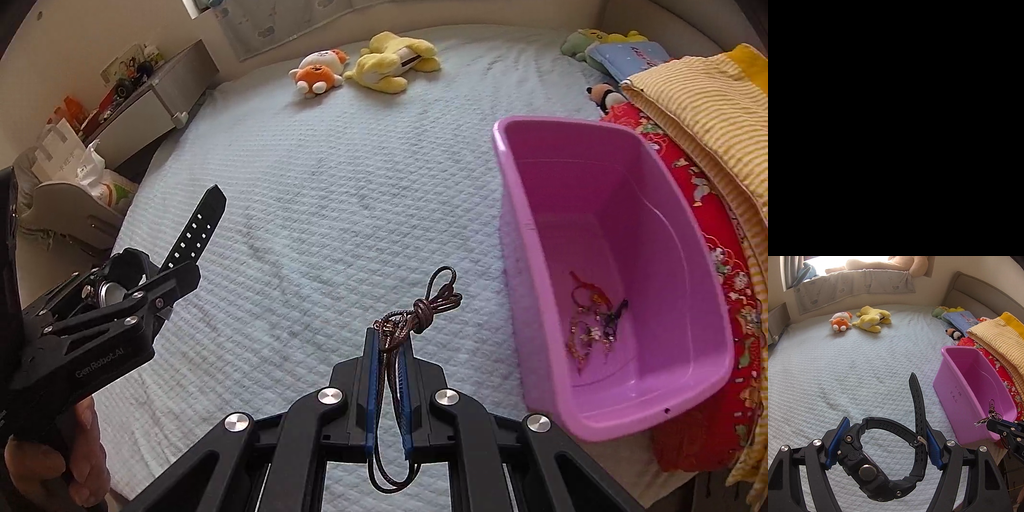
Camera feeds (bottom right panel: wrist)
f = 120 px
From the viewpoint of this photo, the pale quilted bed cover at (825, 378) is 17.7 inches away.
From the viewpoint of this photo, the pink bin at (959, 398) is 13.7 inches away.
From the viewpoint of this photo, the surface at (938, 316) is 39.9 inches away.
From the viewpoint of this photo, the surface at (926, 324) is 34.7 inches away.
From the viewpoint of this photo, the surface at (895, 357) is 23.1 inches away.
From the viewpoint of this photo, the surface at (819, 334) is 24.9 inches away.
